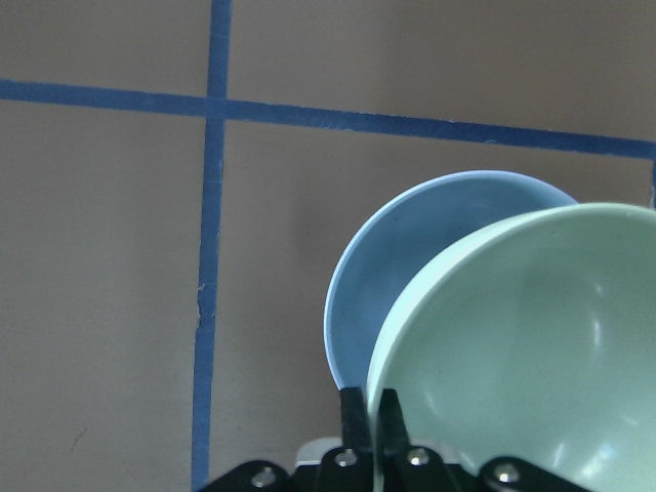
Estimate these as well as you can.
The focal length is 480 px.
> hey which is further back, the green bowl at (523, 350) or the blue bowl at (410, 261)
Tell me briefly.
I think the blue bowl.
> What's the range from the camera to point (622, 383), in metres? Tell me briefly.
The depth is 0.177 m.
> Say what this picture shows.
A black gripper holds a pale green bowl by its rim over a blue bowl on a brownish surface marked with blue lines.
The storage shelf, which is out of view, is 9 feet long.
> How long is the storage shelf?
The storage shelf is 9 feet long.
> Find the real distance, not the image one, between the blue bowl at (410, 261) and the green bowl at (523, 350). Use metres. Tell me briefly.
roughly 0.074 m
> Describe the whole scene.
A brownish-grey surface is divided by blue lines that look like tape. A light blue bowl sits on it, partly hidden by a pale green bowl. A black gripper with visible screws reaches in from the bottom and grips the green bowl's rim.
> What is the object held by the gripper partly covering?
A blue bowl
